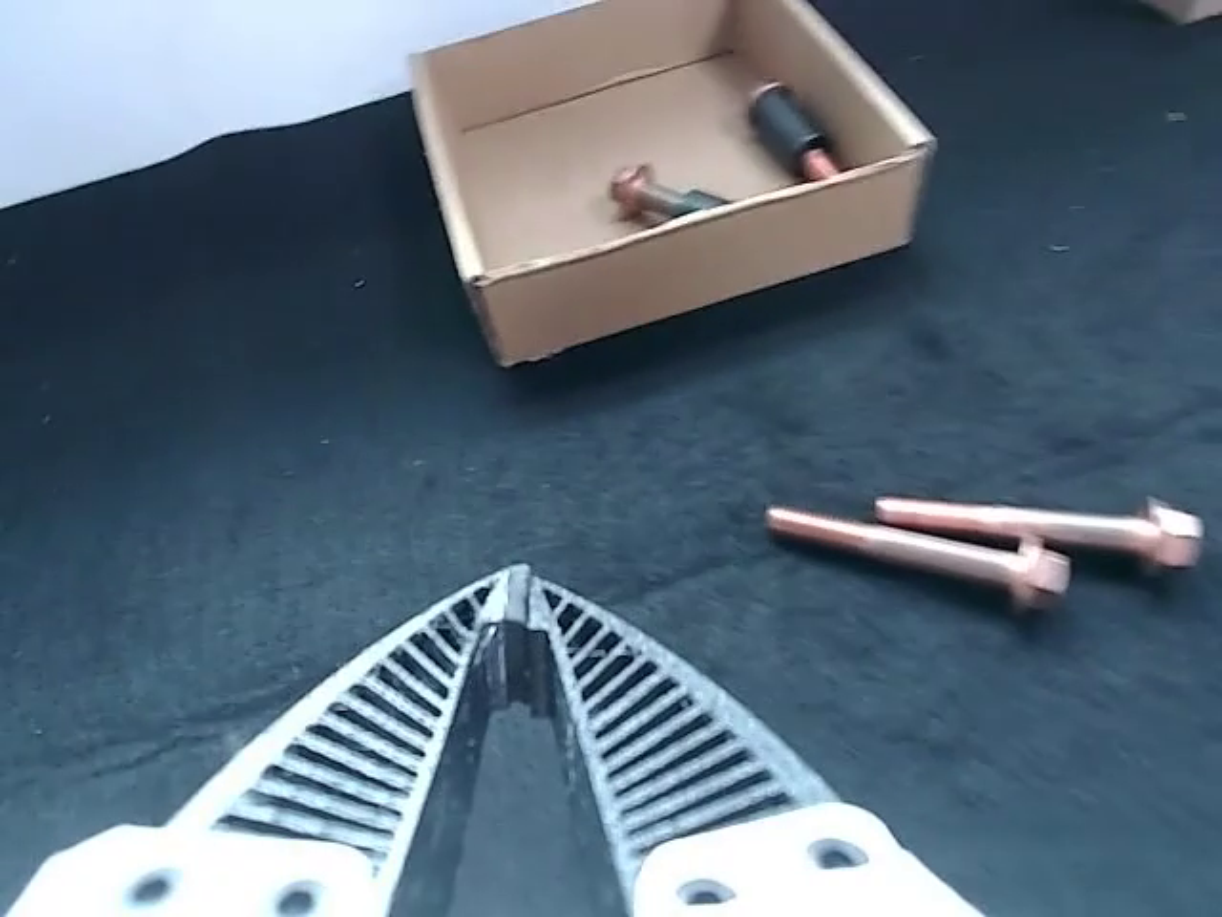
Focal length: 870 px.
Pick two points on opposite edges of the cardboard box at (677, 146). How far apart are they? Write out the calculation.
Real size ≈ 15.2 cm
Opposite edges: (444, 217), (885, 84)
Apparent size = √((885 − 444)² + (217 − 84)²) = 461 px
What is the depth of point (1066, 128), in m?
0.333
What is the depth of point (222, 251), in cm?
34.0
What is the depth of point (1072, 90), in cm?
34.8
